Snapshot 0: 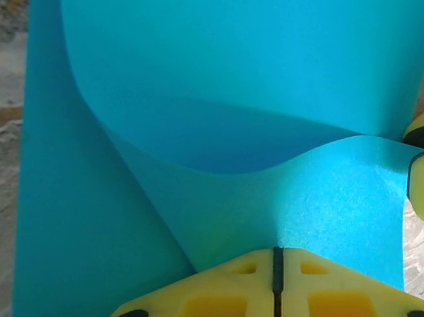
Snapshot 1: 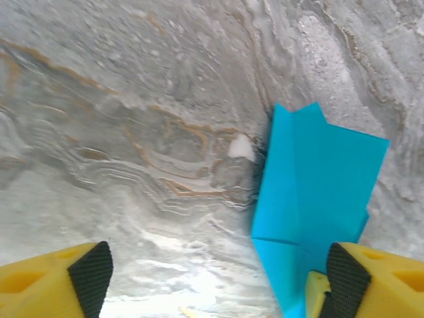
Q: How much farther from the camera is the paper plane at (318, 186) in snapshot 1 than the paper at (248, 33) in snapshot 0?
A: 12.1cm
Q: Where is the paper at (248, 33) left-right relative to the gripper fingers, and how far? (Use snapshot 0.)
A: left: 0.6cm
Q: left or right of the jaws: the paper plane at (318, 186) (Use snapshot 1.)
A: right
